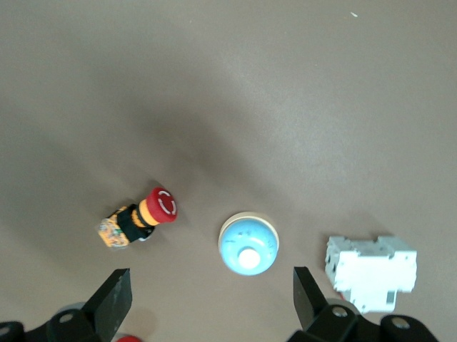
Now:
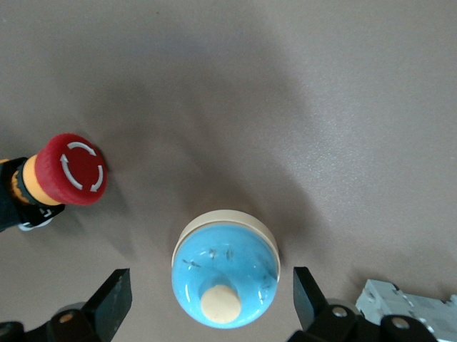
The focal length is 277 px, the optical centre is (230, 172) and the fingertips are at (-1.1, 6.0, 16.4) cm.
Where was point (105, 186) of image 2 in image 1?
[177, 210]
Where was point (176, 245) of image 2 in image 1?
[219, 236]
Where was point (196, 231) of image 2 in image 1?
[230, 225]
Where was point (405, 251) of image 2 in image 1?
[345, 216]
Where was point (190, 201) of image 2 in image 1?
[222, 211]
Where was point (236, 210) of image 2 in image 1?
[248, 211]
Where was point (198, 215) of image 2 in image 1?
[229, 217]
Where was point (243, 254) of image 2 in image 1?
[256, 233]
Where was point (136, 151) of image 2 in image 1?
[189, 190]
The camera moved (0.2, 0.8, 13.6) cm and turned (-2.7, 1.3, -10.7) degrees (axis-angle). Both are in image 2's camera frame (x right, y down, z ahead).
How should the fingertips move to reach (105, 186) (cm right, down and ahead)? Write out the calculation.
Match in image 1: (177, 210)
Lens distortion: small
Corrected for the turn = (177, 210) rotated by (2.7, -1.3, 10.7) degrees = (166, 186)
Parallax in x = 166 - 105 = 61 px
Pixels from centre = 166 - 230 = -64 px
Depth = (focal length * move right - pixels from centre * move ahead) / parallax = (277 * 0.2 - (-64) * 13.6) / 61 = (55.4 - (-870.4)) / 61 = 925.8 / 61 = 15.2 cm
Right of the camera = (x - centre x) * depth / focal length = (105 - 230) * 15.2 / 277 = -6.9 cm
Down from the camera = (y - centre y) * depth / focal length = (186 - 172) * 15.2 / 277 = 0.8 cm
From the fingertips = (right, down, depth) - fingertips = (-6.9, 0.8, 15.2) - (-1.1, 6.0, 16.4) = (-5.8, -5.2, -1.2) cm
Between the fingers? no
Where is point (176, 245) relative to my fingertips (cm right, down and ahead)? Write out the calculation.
Match in image 1: (219, 236)
Lens distortion: small
Corrected for the turn = (219, 236) rotated by (2.7, -1.3, 10.7) degrees = (202, 219)
Parallax in x = 202 - 176 = 26 px
Pixels from centre = 202 - 230 = -28 px
Depth = (focal length * move right - pixels from centre * move ahead) / parallax = (277 * 0.2 - (-28) * 13.6) / 26 = (55.4 - (-380.8)) / 26 = 436.2 / 26 = 16.8 cm
Right of the camera = (x - centre x) * depth / focal length = (176 - 230) * 16.8 / 277 = -3.3 cm
Down from the camera = (y - centre y) * depth / focal length = (245 - 172) * 16.8 / 277 = 4.4 cm
From the fingertips = (right, down, depth) - fingertips = (-3.3, 4.4, 16.8) - (-1.1, 6.0, 16.4) = (-2.2, -1.6, 0.4) cm
Between the fingers? maybe
